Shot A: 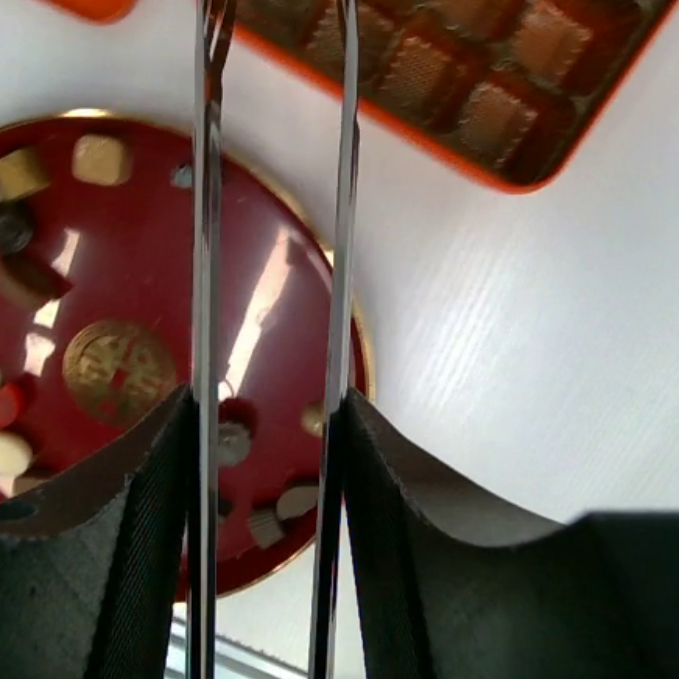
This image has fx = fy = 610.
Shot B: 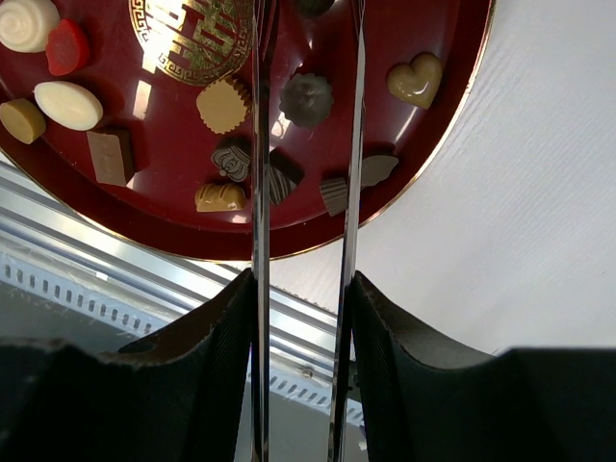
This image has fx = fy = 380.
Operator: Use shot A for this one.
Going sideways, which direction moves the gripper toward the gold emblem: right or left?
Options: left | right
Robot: left
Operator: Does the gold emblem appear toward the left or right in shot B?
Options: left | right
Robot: left
